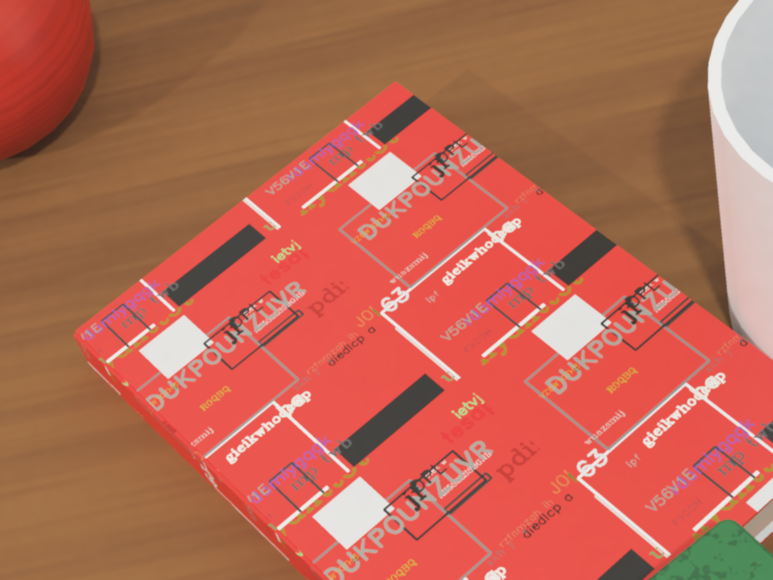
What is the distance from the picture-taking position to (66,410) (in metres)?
0.577

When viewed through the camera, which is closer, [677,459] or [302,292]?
[677,459]

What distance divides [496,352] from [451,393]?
17 millimetres

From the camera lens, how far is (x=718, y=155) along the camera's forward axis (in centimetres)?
48.9

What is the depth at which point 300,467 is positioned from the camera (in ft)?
1.741

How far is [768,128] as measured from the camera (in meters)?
0.537

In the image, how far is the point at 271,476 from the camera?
531 millimetres

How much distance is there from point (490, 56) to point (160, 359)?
14.7cm

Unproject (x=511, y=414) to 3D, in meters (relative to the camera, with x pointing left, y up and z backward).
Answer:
(-0.032, -0.032, -0.528)

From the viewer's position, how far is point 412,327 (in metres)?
0.551

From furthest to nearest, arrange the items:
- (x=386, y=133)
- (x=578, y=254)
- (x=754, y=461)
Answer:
(x=386, y=133) > (x=578, y=254) > (x=754, y=461)

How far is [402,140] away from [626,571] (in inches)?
6.19

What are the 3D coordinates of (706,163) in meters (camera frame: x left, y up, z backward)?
(-0.092, 0.036, -0.586)

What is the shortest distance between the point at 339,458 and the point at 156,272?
88 millimetres

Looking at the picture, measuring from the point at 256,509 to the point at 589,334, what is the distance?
0.325 feet

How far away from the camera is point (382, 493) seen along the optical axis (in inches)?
20.51

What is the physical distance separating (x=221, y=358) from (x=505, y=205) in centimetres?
9.0

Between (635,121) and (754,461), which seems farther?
(635,121)

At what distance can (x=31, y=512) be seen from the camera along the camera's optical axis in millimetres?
558

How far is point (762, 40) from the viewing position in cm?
51.0

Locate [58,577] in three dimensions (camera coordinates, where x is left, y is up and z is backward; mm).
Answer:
(88, -77, -544)

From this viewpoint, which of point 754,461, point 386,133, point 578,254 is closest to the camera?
point 754,461

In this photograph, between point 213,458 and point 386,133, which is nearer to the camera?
point 213,458
